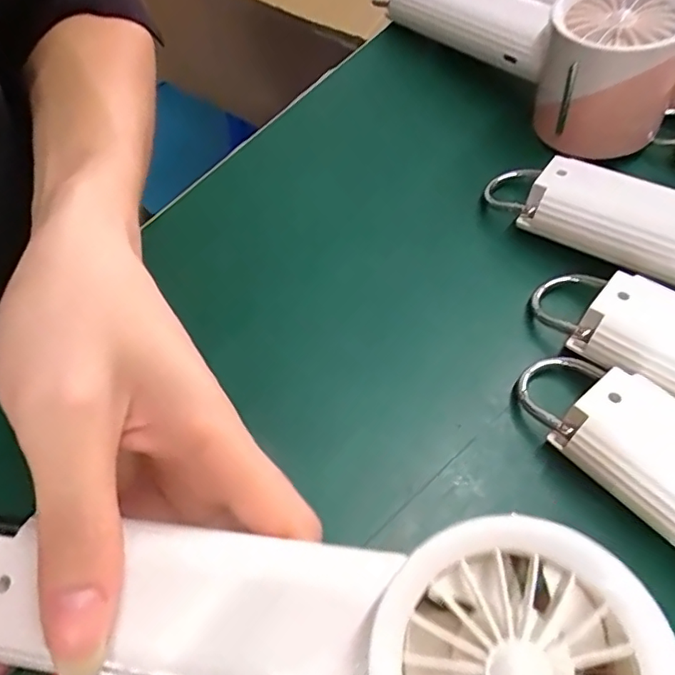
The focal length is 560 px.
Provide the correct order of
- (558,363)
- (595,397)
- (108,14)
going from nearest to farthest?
(595,397), (558,363), (108,14)

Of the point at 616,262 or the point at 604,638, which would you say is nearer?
the point at 604,638

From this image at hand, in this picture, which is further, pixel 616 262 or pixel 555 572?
pixel 616 262

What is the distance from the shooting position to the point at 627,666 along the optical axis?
0.118 meters

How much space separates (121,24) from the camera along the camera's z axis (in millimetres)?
292

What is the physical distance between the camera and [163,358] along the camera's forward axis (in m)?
0.161

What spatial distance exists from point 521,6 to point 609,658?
12.01 inches

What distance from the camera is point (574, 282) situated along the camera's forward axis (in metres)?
0.246

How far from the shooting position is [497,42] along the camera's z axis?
29.9cm

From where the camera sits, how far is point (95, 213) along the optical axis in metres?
0.187

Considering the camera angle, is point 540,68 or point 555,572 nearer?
point 555,572

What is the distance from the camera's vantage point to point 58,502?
0.460ft

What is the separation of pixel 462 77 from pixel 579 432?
0.748ft

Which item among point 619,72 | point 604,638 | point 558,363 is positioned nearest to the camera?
point 604,638

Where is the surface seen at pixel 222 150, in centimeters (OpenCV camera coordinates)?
(-22.1, -35.9, 105.8)

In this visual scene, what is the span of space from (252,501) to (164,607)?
3.5cm

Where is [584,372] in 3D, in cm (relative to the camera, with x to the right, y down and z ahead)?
(9.7, 1.4, 22.2)

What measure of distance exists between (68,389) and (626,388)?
0.590 feet

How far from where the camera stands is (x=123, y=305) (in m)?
0.168

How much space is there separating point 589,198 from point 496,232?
49 mm

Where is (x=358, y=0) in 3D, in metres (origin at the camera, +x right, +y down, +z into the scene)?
(0.017, -0.277, 0.453)

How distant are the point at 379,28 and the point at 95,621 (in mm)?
433

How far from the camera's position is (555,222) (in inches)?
9.67
